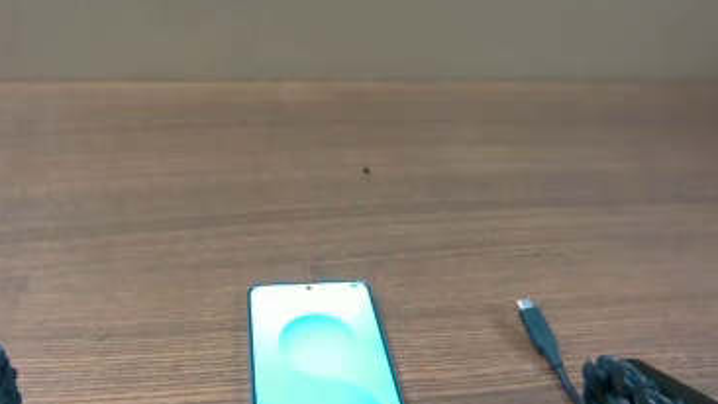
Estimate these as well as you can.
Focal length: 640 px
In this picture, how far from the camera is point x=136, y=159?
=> Roughly 467 millimeters.
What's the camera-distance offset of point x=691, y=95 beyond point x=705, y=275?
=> Roughly 260 millimeters.
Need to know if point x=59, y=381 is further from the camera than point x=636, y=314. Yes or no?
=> No.
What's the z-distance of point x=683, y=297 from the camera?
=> Roughly 399 millimeters.
